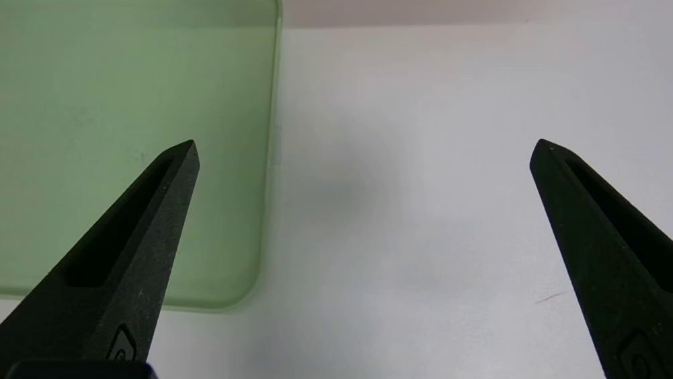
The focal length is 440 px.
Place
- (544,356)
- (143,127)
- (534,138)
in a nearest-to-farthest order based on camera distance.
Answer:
(544,356) < (534,138) < (143,127)

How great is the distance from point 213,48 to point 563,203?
1.047ft

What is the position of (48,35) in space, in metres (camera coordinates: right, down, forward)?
(-0.256, -0.136, 0.372)

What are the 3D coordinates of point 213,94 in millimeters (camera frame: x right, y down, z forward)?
(-100, -77, 347)

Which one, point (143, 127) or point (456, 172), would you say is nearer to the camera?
point (456, 172)

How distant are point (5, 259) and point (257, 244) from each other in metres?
0.205

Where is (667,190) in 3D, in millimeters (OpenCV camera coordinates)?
(230, 1, 307)

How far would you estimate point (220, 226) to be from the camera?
32.8 cm

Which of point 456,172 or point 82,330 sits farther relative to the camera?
point 456,172

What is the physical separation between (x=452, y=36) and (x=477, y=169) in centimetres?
10.8

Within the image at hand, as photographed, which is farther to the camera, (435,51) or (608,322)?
(435,51)

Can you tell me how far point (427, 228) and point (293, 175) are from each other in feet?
0.350

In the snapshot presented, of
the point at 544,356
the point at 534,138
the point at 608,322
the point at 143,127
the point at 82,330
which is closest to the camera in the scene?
the point at 82,330

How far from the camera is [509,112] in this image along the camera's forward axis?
326 mm

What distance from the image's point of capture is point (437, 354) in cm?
30.0

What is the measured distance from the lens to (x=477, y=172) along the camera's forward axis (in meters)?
0.320

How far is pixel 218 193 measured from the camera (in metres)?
0.333

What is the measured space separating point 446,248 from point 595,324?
22.4cm

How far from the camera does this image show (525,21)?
338 mm

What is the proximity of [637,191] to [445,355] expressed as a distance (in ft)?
0.579

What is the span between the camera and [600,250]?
0.088 m

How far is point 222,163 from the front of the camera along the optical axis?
0.336 m

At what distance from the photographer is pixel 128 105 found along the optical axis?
0.352 meters
